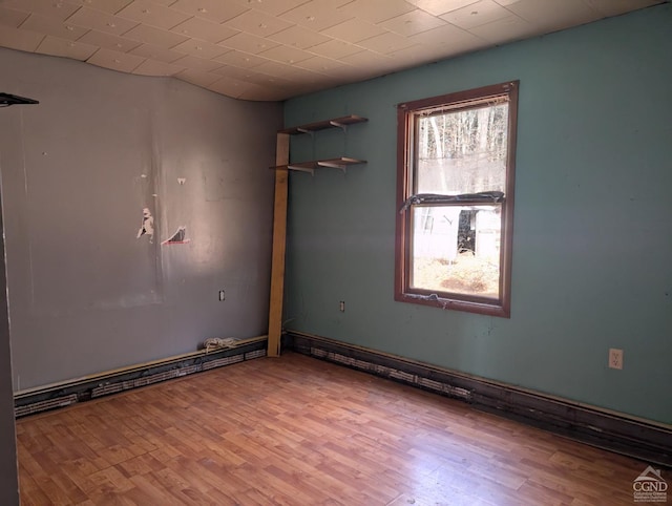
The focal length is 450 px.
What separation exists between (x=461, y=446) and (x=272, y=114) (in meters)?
3.43

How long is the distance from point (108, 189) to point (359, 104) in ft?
7.08

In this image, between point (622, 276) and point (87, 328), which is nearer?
point (622, 276)

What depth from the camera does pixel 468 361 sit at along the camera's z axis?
3.32 m

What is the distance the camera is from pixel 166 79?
3.73m

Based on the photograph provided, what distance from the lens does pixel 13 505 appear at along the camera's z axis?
1171 millimetres

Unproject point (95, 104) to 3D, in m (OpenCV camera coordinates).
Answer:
(-1.80, -1.11, 3.37)

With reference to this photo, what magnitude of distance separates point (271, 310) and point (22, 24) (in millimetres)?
2945

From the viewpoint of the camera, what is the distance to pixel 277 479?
234cm

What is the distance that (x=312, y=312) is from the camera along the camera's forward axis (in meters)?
4.48

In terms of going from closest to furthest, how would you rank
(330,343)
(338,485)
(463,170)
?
(338,485)
(463,170)
(330,343)

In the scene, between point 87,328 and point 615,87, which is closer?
point 615,87

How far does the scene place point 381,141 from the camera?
12.4 feet

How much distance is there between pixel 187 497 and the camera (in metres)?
2.18

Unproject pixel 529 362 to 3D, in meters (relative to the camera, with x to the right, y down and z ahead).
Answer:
(1.29, 0.73, 3.02)

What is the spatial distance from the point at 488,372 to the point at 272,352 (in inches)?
84.7

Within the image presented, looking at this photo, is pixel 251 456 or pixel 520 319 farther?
pixel 520 319

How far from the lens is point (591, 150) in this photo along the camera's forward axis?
2709mm

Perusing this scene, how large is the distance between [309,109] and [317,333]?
2.18 meters

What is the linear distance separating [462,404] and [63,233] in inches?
123

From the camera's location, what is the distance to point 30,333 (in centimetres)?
313

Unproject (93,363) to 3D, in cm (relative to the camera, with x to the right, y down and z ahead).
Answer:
(-184, 84, 344)

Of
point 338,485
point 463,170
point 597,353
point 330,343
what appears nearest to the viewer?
point 338,485
